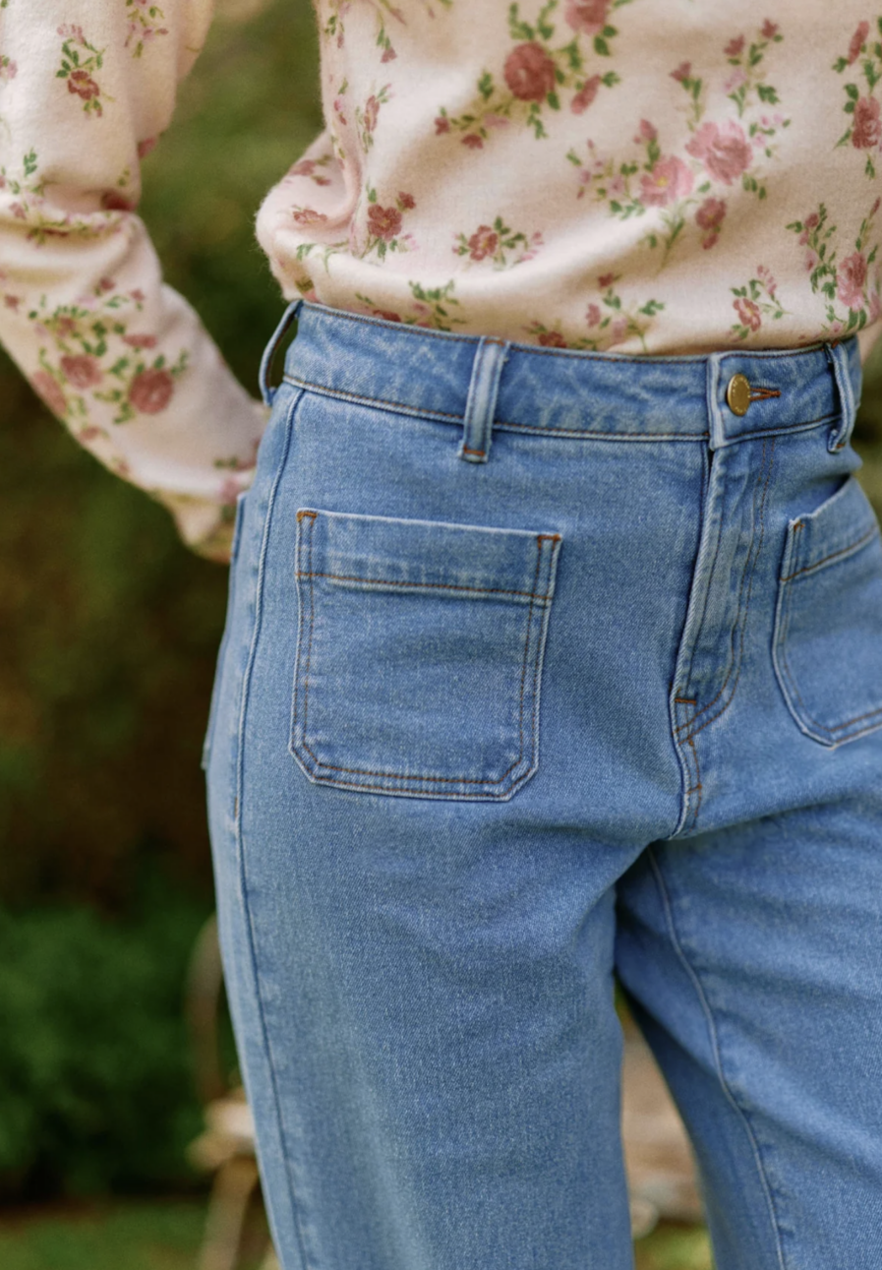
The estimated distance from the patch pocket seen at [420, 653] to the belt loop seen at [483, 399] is 117 mm.
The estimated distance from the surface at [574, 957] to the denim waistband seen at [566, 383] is 266 mm.
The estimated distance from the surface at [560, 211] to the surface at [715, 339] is 92 mm.
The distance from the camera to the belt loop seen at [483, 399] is 937 mm.
